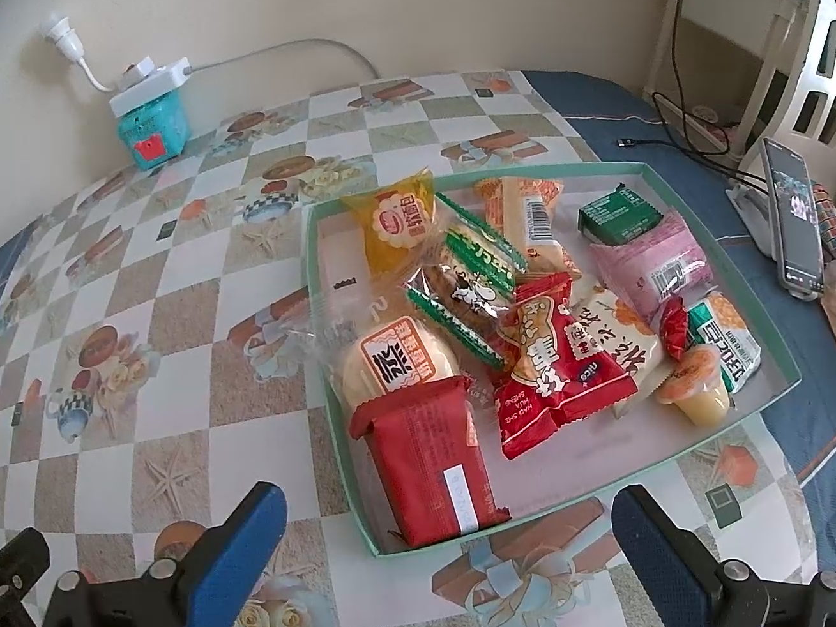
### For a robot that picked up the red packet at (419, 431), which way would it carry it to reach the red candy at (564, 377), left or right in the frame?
right

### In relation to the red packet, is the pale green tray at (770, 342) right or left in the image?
right

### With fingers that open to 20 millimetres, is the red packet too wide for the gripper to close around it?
yes

